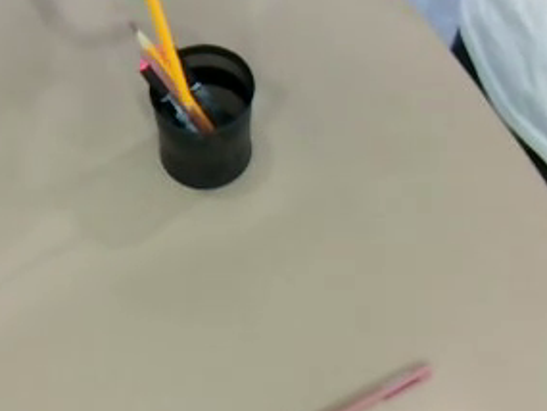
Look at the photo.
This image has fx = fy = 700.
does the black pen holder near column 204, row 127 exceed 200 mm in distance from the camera yes
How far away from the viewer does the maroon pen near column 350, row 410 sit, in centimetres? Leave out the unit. 52.7
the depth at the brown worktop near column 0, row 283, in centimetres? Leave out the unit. 55.8
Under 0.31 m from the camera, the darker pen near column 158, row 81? no
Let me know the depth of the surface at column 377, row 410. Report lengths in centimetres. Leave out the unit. 53.4
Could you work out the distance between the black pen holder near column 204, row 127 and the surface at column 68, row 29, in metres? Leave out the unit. 0.215
